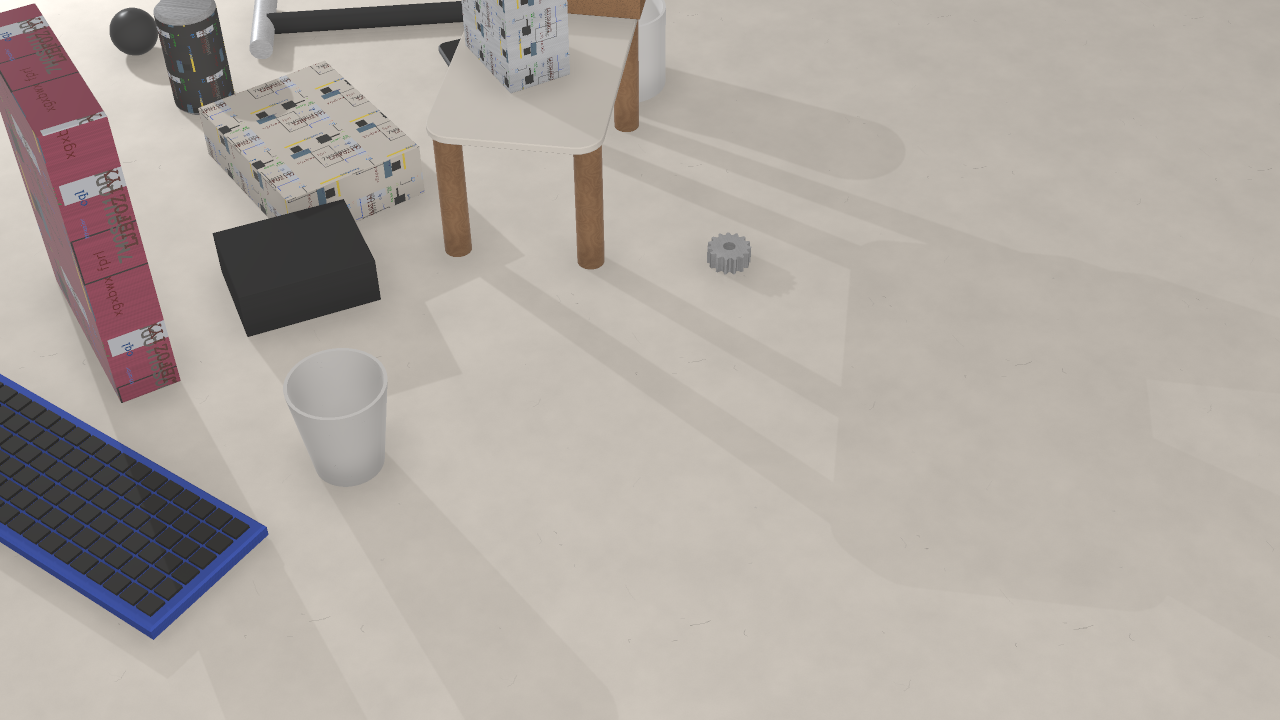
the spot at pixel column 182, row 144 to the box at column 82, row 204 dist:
0.45 meters
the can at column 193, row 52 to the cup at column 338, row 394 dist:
0.54 meters
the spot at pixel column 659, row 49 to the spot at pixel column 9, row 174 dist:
0.71 meters
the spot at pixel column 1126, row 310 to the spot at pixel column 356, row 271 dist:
0.74 meters
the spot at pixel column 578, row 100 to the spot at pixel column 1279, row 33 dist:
0.91 meters
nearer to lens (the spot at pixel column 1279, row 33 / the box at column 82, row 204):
The box at column 82, row 204
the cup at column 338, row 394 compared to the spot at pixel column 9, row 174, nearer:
The cup at column 338, row 394
